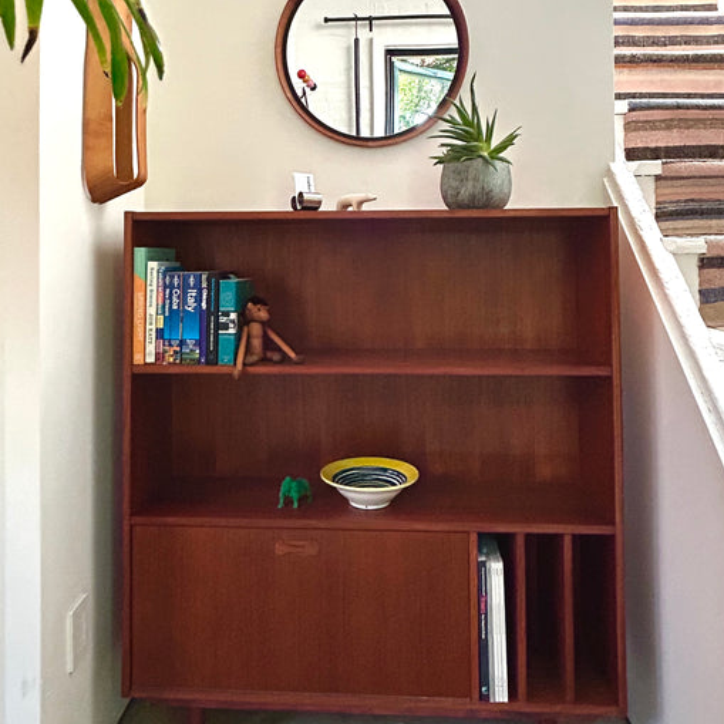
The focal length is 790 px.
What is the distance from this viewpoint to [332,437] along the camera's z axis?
2048 millimetres

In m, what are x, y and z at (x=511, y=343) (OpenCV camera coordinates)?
(0.38, -0.05, 2.02)

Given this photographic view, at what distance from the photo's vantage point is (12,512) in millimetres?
1468

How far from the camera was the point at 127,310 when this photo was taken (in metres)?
1.73

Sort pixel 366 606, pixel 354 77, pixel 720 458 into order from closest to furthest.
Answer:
pixel 720 458, pixel 366 606, pixel 354 77

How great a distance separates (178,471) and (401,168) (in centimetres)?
99

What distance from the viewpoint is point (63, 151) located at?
1550 millimetres

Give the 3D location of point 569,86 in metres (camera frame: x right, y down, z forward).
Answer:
(0.53, -0.70, 2.01)

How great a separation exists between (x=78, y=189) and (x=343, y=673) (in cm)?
118

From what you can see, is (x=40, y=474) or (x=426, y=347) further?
(x=426, y=347)

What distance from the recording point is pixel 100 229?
1.77m

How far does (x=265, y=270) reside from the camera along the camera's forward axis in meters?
2.04

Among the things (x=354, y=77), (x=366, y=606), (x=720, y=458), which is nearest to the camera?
(x=720, y=458)

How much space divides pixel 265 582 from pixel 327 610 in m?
0.15

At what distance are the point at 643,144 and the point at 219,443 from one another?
142 centimetres

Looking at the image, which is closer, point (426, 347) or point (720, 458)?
point (720, 458)

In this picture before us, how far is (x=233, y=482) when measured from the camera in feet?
6.61

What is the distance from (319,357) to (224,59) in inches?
33.1

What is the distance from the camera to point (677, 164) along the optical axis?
6.85ft

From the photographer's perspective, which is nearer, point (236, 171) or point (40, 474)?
point (40, 474)

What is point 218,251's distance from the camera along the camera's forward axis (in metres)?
2.04

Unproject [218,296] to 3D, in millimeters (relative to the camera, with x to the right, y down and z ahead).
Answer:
(-323, -147, 1759)

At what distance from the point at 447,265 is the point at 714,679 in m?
1.09
